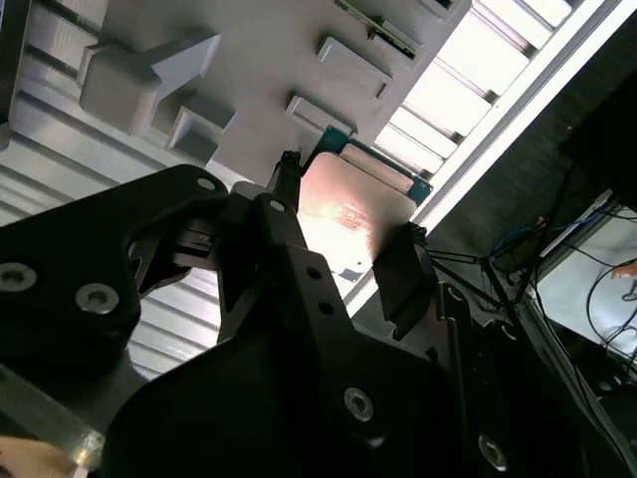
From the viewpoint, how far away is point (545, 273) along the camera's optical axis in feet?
4.191

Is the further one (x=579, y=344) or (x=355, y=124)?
(x=579, y=344)

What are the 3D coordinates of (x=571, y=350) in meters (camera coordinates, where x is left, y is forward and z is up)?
(-1.037, 1.590, -0.459)

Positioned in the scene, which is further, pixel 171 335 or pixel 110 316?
pixel 171 335

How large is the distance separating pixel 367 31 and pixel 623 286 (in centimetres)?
145.5

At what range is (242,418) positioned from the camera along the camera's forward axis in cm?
6.0

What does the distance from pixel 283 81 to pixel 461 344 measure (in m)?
0.262

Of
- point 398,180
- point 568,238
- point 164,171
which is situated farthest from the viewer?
point 568,238

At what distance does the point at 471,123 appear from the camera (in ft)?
1.057

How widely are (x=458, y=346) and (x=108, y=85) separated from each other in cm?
17.4

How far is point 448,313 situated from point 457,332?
1.1 centimetres

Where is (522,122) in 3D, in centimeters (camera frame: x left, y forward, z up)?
(-16.8, 32.0, 9.3)

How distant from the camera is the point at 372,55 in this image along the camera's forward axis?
0.949 ft

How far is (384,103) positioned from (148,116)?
0.186m

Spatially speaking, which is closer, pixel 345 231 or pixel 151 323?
pixel 345 231

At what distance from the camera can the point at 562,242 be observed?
1.211m

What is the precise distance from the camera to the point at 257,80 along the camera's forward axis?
30.2cm

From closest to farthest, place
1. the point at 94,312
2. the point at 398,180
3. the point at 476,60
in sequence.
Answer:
the point at 94,312, the point at 398,180, the point at 476,60

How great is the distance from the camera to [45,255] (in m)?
0.066

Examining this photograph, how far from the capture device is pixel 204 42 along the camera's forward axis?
26.3 centimetres

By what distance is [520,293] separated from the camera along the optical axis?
1088mm

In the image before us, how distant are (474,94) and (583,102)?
1061mm

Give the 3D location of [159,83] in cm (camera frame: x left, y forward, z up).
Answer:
(7.2, 17.9, 7.0)
